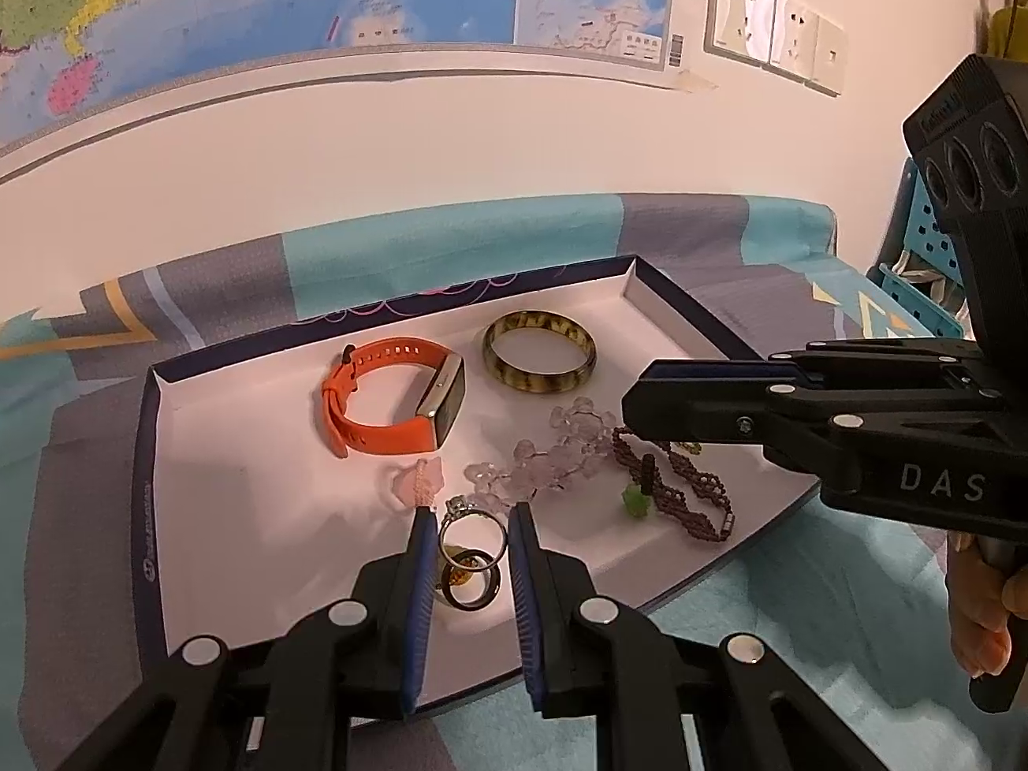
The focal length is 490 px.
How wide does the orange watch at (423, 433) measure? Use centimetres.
6.3 cm
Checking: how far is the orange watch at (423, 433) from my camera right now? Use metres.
0.202 m
